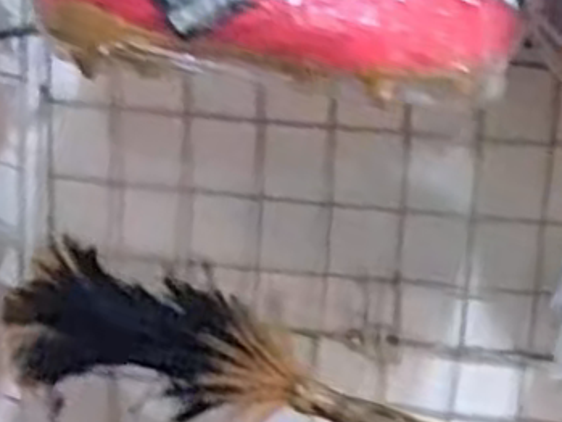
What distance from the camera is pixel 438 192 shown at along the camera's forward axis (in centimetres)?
74.0

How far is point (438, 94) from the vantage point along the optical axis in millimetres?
548

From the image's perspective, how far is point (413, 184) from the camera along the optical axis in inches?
29.18

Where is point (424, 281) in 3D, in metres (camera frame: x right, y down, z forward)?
(0.101, 0.049, 0.762)

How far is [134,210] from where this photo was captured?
77.5 centimetres

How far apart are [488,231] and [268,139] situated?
0.540ft

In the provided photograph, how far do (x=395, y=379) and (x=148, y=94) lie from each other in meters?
0.266

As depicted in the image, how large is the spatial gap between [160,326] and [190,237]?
0.100 meters

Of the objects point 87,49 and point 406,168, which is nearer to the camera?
point 87,49

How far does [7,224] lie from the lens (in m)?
0.772

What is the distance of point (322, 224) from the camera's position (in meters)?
0.767

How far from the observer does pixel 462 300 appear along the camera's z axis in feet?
2.504

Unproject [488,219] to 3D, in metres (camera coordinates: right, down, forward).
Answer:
(0.143, 0.006, 0.740)

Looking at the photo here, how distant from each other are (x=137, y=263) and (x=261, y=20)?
29.5 cm

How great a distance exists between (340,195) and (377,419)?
0.622 ft

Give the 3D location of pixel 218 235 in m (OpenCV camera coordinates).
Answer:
(-0.044, 0.018, 0.780)

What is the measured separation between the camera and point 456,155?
72.9 centimetres

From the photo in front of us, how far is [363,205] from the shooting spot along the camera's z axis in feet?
2.479

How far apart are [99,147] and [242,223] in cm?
11.6
